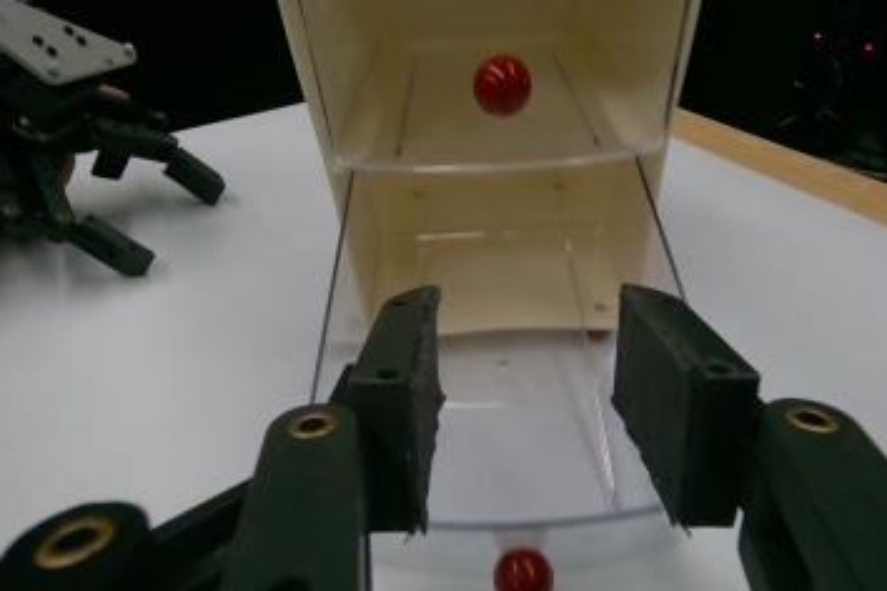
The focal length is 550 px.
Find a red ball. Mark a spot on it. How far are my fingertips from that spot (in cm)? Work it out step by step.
Where the fingertips would meet: pixel (525, 321), depth ≈ 11.2 cm
Red ball: pixel (504, 78), depth ≈ 15.5 cm
Forward = object depth − fingertip depth = 15.5 − 11.2 = 4.3 cm
Right of the fingertips ≈ -0.2 cm
Down from the fingertips ≈ -6.7 cm
Total distance = √(forward² + right² + down²) = √(4.3² + (-0.2)² + (-6.7)²) = 8.0 cm
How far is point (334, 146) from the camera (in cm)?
19.2
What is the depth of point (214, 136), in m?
0.489
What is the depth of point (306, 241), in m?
0.353
